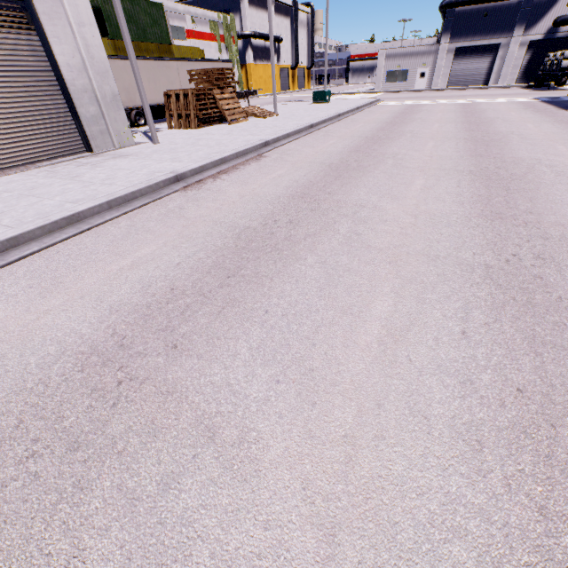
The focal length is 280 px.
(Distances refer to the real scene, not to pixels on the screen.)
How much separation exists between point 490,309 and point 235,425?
9.54ft

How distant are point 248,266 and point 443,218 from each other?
3632mm

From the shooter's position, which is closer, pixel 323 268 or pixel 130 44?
pixel 323 268

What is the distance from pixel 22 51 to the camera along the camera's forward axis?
30.5 ft

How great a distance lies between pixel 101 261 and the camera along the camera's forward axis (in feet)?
14.6

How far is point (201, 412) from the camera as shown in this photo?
2.30m

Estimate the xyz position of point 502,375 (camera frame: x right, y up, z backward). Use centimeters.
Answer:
(187, -79, -243)

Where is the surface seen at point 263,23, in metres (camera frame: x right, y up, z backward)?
(-4.01, 50.07, -54.59)

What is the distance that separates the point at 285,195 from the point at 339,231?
2217 mm

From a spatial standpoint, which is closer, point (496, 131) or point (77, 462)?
point (77, 462)

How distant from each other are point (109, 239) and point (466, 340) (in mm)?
5611

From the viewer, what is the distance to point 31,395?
251 centimetres

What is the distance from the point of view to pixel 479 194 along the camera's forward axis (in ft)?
19.6

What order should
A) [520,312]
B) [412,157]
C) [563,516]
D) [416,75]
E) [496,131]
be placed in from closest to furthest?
[563,516] < [520,312] < [412,157] < [496,131] < [416,75]

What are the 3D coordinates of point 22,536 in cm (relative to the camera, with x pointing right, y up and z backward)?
(-157, -152, -171)

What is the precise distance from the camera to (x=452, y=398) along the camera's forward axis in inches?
90.1

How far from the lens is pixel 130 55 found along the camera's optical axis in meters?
10.3

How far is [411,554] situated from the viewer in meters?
1.56

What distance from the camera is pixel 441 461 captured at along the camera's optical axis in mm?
1919

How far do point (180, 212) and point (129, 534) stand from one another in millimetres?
5418

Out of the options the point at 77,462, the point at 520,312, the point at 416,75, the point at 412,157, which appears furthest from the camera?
the point at 416,75

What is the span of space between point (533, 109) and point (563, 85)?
25.3 m
